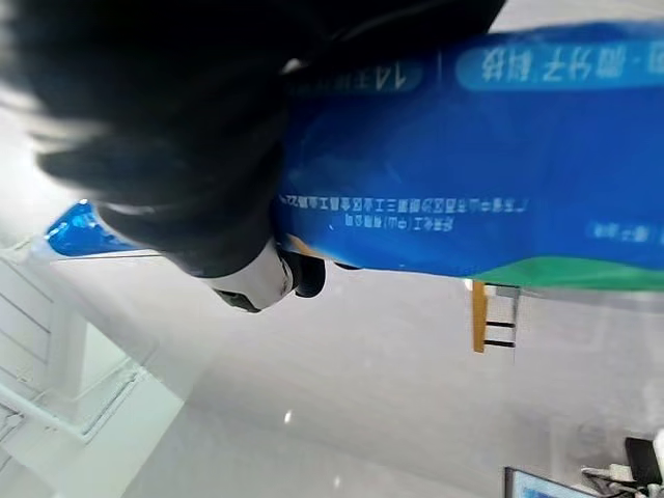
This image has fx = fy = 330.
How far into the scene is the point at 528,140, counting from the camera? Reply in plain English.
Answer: Roughly 7.8 cm from the viewpoint.
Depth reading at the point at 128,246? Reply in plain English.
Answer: Depth: 10.2 cm.
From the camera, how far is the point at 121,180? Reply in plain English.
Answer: It's roughly 6.3 cm from the lens.
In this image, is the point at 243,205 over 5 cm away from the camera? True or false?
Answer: true
